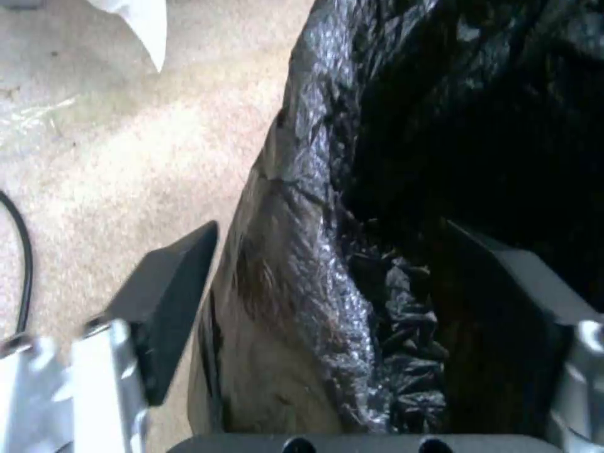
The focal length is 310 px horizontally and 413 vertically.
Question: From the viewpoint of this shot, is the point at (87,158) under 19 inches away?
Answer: Yes

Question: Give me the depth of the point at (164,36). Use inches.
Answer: The depth is 13.5 inches.

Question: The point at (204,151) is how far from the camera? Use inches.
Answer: Depth: 15.2 inches.

